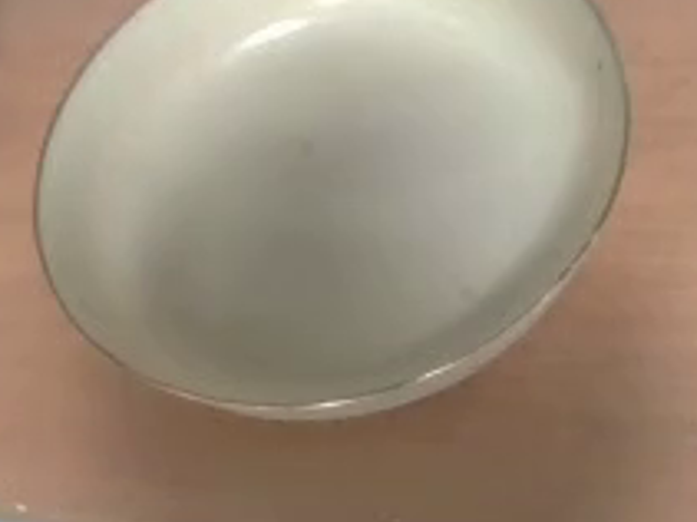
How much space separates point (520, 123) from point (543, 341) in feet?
0.221

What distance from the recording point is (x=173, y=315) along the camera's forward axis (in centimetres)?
29.6

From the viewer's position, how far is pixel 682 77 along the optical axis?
0.310m

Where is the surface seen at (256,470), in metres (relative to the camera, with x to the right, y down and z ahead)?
(-0.023, 0.052, 0.266)

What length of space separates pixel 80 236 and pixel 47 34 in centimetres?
11.0

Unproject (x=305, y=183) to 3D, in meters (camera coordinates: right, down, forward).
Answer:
(-0.012, -0.022, 0.316)

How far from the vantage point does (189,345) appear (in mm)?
286

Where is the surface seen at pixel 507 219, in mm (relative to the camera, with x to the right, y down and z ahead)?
(42, -10, 294)

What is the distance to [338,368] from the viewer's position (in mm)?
278

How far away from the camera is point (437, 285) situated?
287 millimetres

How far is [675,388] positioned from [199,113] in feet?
0.539

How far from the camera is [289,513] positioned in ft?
0.846

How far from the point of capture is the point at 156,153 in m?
0.330

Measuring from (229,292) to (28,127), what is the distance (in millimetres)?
105

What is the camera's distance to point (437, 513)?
250 mm

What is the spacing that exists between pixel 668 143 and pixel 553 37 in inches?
1.68

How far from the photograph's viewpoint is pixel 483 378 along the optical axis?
0.268 metres

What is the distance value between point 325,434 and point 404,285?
1.84 inches
